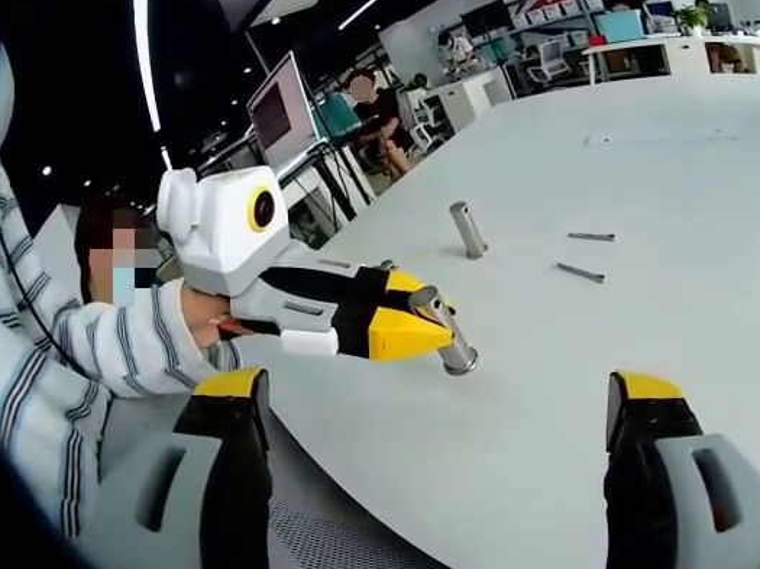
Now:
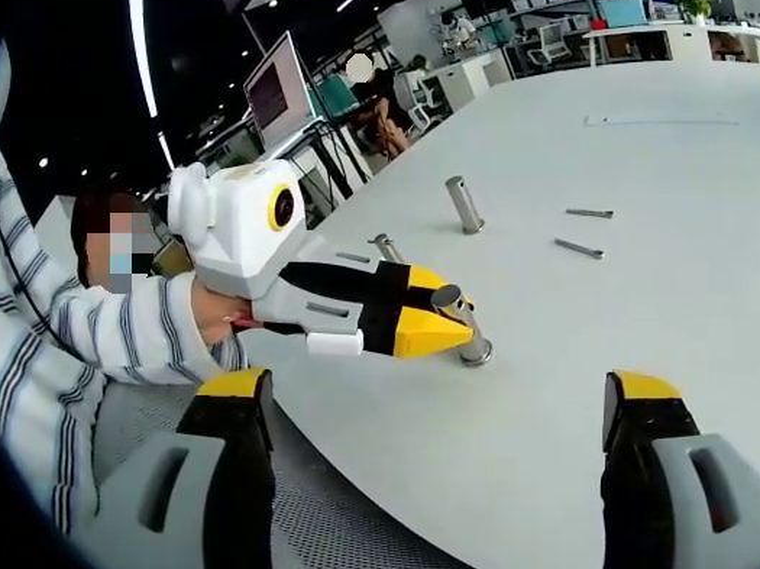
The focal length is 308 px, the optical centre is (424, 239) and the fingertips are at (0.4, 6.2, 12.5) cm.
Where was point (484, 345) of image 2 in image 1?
[469, 353]
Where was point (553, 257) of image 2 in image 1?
[555, 281]
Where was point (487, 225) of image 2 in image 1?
[490, 249]
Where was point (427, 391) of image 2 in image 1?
[417, 402]
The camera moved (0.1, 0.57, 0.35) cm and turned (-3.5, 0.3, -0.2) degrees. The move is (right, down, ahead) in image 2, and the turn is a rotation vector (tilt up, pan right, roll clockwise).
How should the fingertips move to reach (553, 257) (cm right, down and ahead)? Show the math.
Same point in image 1: (555, 281)
Lens distortion: small
Corrected for the turn = (555, 281) rotated by (3.5, -0.3, 0.2) degrees = (552, 262)
Shift in y = 262 − 257 = 5 px, too small to triangulate
Estimated depth ≈ 25.7 cm
Right of the camera ≈ 11.5 cm
Down from the camera ≈ 1.6 cm
From the fingertips = (right, down, depth) − fingertips = (11.5, 1.6, 25.7) − (0.4, 6.2, 12.5) = (11.1, -4.6, 13.2) cm
Between the fingers? no
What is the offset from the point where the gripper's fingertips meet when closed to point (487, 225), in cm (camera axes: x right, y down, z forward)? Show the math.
Same point in image 1: (490, 249)
Lens distortion: small
Corrected for the turn = (490, 249) rotated by (3.5, -0.3, 0.2) degrees = (488, 230)
Shift in y = 230 − 225 = 5 px, too small to triangulate
Estimated depth ≈ 34.3 cm
Right of the camera ≈ 7.1 cm
Down from the camera ≈ -1.7 cm
From the fingertips = (right, down, depth) − fingertips = (7.1, -1.7, 34.3) − (0.4, 6.2, 12.5) = (6.7, -7.9, 21.8) cm
Between the fingers? no
